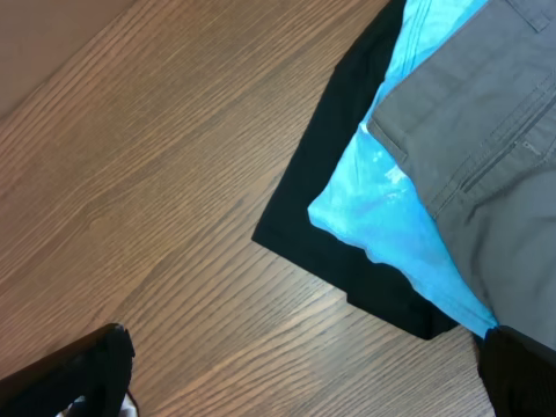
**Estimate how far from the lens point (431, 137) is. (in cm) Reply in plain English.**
30.1 cm.

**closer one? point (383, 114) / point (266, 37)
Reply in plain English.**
Point (383, 114) is the nearer one.

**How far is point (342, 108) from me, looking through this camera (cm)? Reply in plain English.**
Depth: 34.7 cm.

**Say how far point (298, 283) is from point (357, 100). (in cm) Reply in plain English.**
Close to 18.1 cm.

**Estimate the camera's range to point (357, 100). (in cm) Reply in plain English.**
Looks like 34.2 cm.

